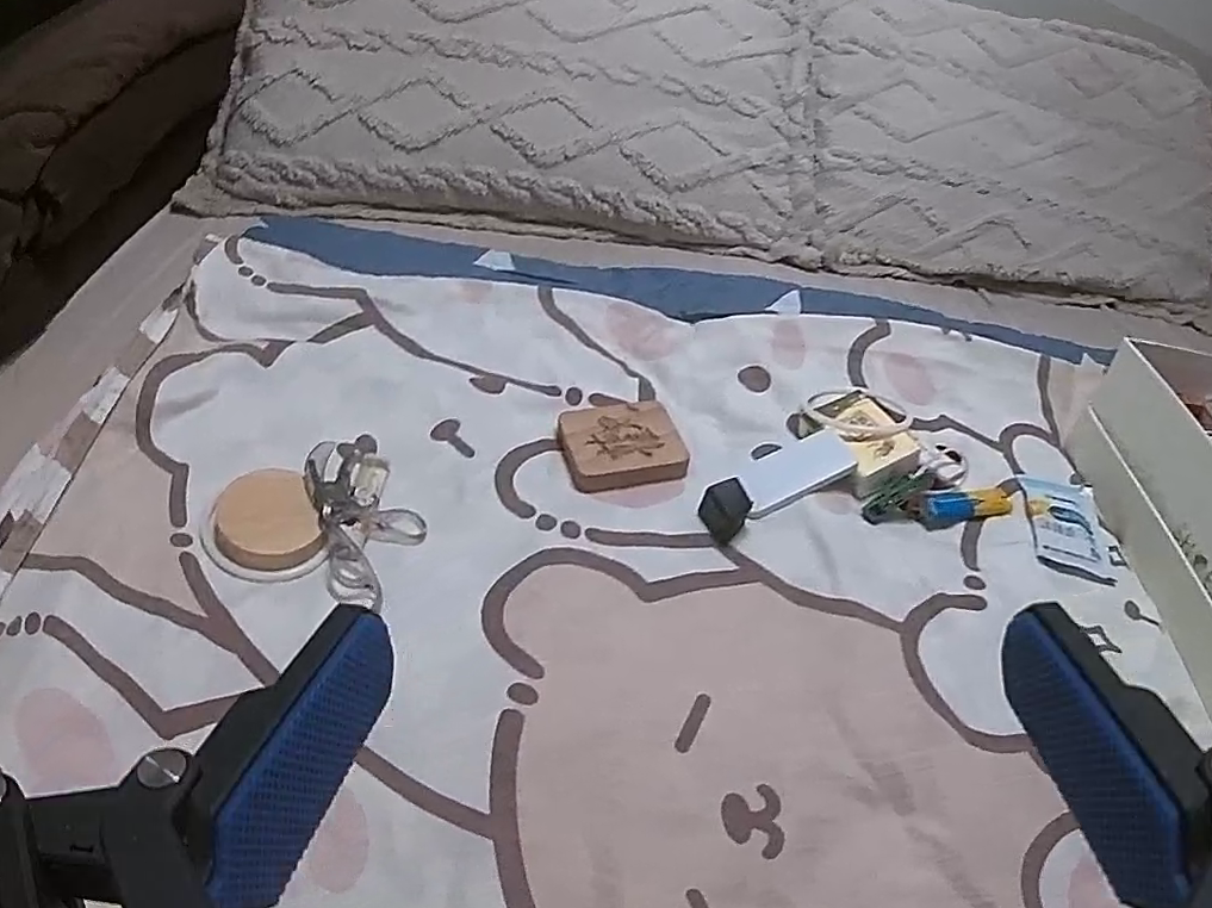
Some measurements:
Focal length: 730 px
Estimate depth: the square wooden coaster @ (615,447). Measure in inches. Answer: 18.3 in.
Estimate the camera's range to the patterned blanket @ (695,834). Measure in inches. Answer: 11.0 in.
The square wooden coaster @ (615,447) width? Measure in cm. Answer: 7.7 cm.
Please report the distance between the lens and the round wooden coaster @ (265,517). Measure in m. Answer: 0.346 m.
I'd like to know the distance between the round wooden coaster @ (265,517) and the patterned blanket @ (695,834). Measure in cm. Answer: 27.3 cm.
